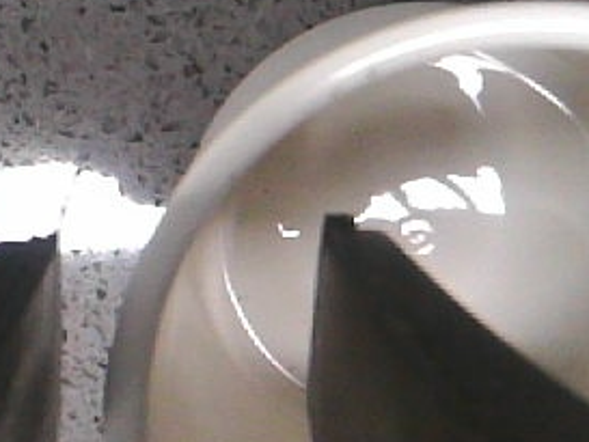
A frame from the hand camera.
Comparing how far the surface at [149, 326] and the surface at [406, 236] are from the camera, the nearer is the surface at [149, 326].
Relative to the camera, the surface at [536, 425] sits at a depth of 8cm.
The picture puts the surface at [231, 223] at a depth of 20cm.
